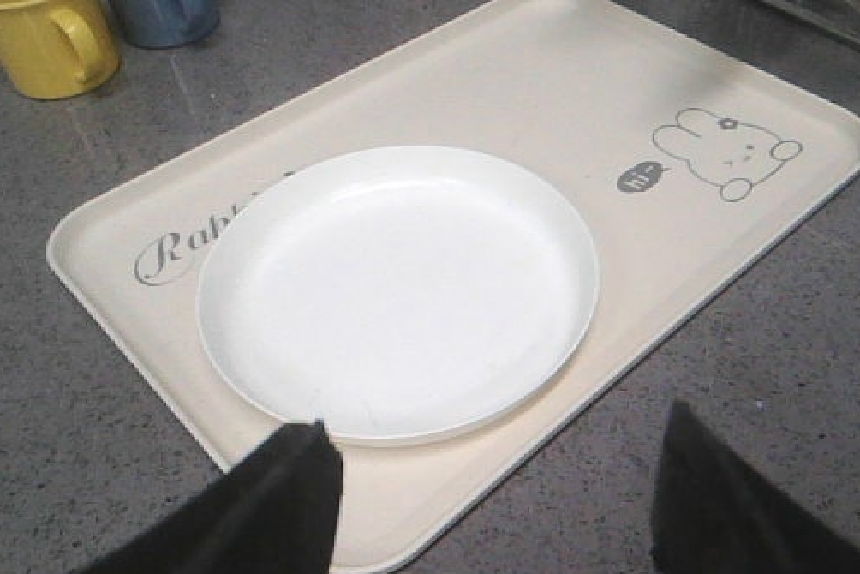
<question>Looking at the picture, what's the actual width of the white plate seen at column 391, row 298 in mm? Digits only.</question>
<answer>181</answer>
